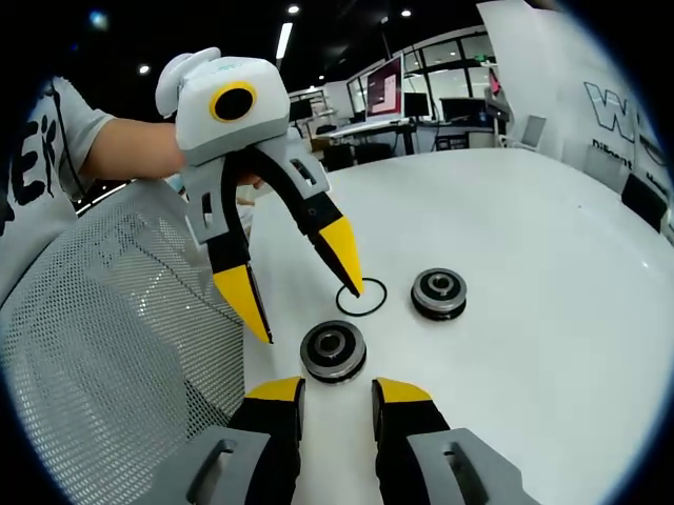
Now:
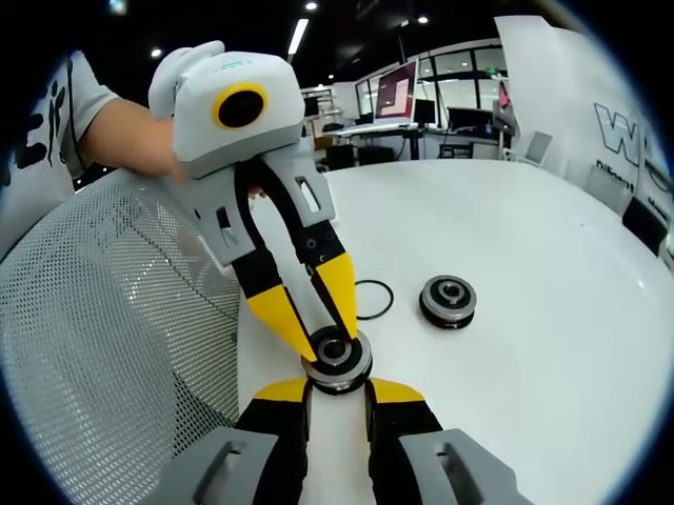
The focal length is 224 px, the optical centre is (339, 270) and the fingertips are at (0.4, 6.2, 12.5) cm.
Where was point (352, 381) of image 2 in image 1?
[347, 371]
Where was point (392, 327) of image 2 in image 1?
[385, 321]
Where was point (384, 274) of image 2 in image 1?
[378, 270]
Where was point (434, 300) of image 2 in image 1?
[424, 293]
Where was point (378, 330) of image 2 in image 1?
[372, 325]
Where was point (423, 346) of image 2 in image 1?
[416, 338]
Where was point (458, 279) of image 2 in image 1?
[447, 271]
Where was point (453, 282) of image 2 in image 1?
[442, 274]
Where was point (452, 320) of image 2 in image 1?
[443, 311]
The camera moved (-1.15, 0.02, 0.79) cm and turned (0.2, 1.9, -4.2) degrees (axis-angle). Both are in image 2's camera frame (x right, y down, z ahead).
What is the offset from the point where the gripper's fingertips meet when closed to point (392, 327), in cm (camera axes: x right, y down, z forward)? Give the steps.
Match in image 1: (385, 321)
Lens distortion: small
Without the rotation = (385, 321) rotated by (-0.2, -1.9, 4.2) degrees = (373, 324)
Parallax in x = 373 − 392 = -19 px
Pixels from centre = 373 − 339 = 34 px
Depth = (focal length × move right − pixels from centre × move ahead) ÷ parallax = (224 × (-1.15) − 34 × 0.79) ÷ (-19) = (-257.6 − 26.86) ÷ (-19) = -284.46 ÷ (-19) = 15.0 cm
Right of the camera ≈ 3.7 cm
Down from the camera ≈ 4.0 cm
Offset = (right, down, depth) − fingertips = (3.7, 4.0, 15.0) − (0.4, 6.2, 12.5) = (3.3, -2.2, 2.5) cm
If I closed now, would that point be between the fingertips? no
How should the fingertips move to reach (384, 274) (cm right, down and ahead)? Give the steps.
Match in image 1: (378, 270)
Lens distortion: small
Without the rotation = (378, 270) rotated by (-0.2, -1.9, 4.2) degrees = (370, 273)
Parallax in x = 370 − 384 = -14 px
Pixels from centre = 370 − 339 = 31 px
Depth = (focal length × move right − pixels from centre × move ahead) ÷ parallax = (224 × (-1.15) − 31 × 0.79) ÷ (-14) = (-257.6 − 24.49) ÷ (-14) = -282.09 ÷ (-14) = 20.1 cm
Right of the camera ≈ 4.2 cm
Down from the camera ≈ 0.3 cm
Offset = (right, down, depth) − fingertips = (4.2, 0.3, 20.1) − (0.4, 6.2, 12.5) = (3.8, -5.9, 7.6) cm
If I closed now, would that point be between the fingertips? no
